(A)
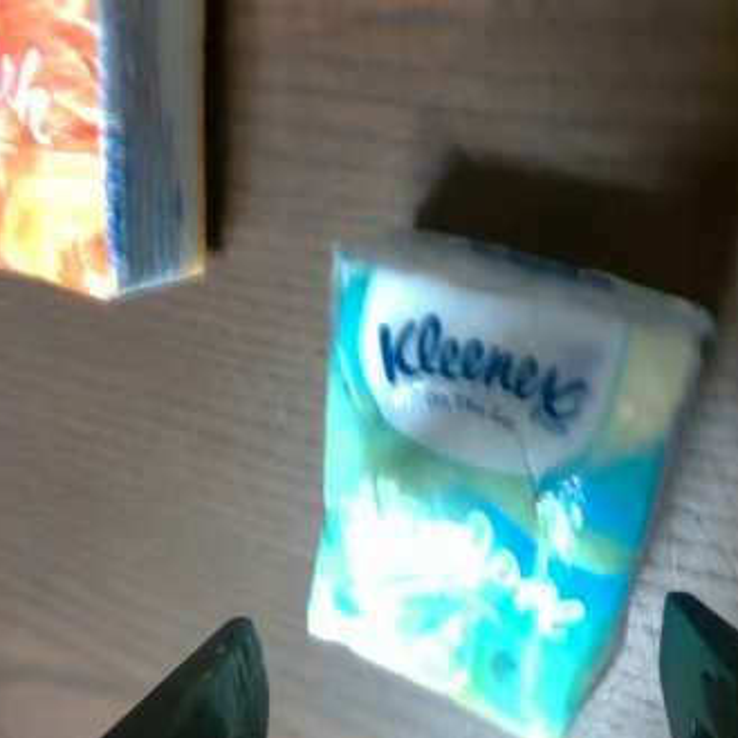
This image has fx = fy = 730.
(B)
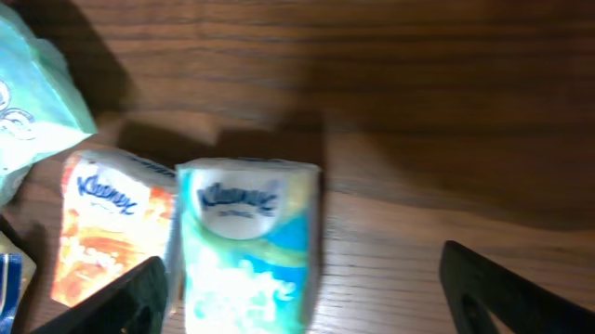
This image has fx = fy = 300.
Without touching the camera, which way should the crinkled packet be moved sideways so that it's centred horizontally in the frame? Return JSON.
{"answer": "right"}
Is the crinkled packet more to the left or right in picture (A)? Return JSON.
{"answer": "right"}
